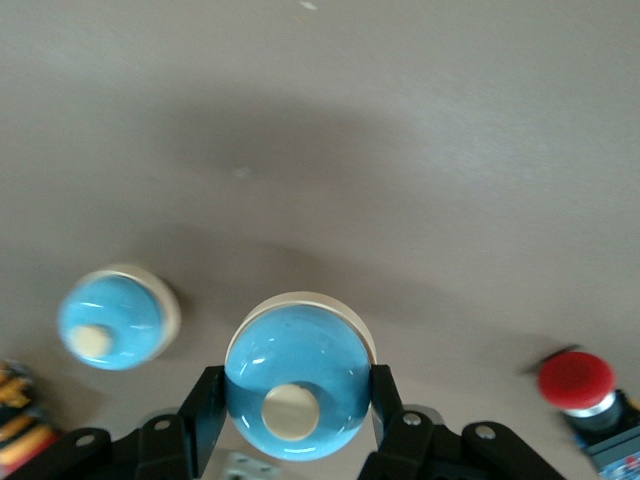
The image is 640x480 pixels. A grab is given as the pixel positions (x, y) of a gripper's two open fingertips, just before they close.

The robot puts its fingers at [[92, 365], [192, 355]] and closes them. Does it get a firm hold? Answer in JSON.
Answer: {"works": false, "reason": "slips"}

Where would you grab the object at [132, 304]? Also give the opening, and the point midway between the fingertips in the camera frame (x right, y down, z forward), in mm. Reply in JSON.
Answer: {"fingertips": [[121, 248], [144, 377]], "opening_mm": 88, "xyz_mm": [-119, 47, 241]}

